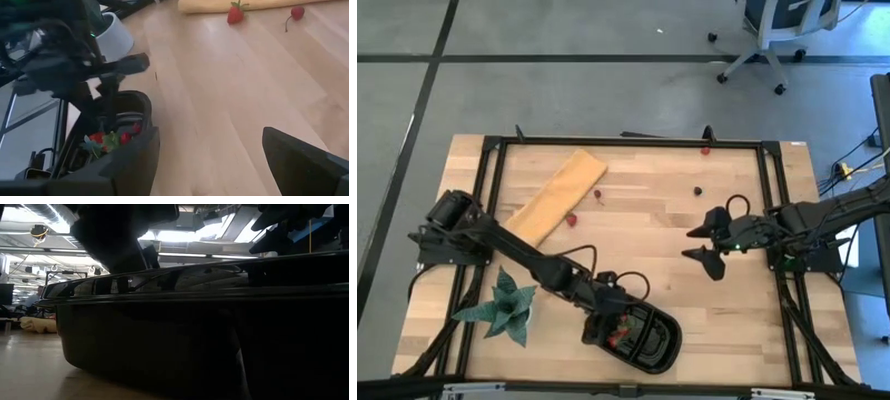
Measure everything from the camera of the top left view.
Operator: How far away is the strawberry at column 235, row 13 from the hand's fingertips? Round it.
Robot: The fingertips are 37 cm from the strawberry at column 235, row 13.
